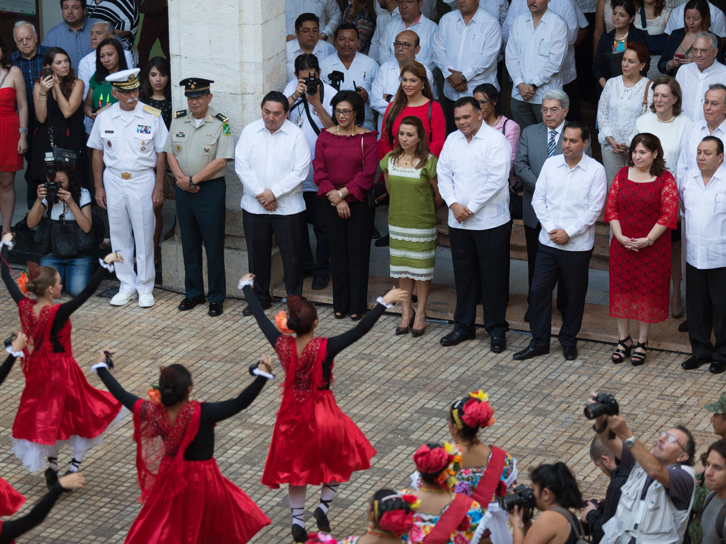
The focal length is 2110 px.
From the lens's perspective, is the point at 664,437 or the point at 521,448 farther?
the point at 521,448

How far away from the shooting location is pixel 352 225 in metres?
18.4

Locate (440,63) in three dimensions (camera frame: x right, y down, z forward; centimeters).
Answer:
(78, -212, 2140)

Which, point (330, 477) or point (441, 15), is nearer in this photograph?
point (330, 477)

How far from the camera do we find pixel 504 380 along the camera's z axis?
16.4m

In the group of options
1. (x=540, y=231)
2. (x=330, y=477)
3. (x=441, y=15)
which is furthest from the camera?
(x=441, y=15)

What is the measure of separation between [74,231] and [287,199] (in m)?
2.00

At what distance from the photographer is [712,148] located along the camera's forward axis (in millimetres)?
15710

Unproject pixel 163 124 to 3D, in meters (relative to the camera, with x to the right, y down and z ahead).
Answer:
(-1.81, -1.33, 19.07)

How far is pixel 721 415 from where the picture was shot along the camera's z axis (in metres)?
10.9

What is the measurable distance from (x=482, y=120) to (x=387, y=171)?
0.95 meters

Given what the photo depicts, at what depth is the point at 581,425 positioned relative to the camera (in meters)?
14.9

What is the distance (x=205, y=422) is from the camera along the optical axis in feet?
34.9

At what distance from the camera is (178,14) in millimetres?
19085

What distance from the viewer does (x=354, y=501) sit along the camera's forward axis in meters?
13.1

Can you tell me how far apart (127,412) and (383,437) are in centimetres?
181

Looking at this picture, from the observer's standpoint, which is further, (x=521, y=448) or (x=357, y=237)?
(x=357, y=237)

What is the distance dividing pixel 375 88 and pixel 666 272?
17.1ft

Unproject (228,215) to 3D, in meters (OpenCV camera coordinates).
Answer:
(-1.26, -0.53, 19.85)

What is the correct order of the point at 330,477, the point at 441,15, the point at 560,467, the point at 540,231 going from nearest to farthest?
1. the point at 560,467
2. the point at 330,477
3. the point at 540,231
4. the point at 441,15

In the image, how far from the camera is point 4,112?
2114 cm

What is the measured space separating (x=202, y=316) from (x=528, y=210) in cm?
323

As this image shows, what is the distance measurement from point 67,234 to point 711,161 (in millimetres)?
6185
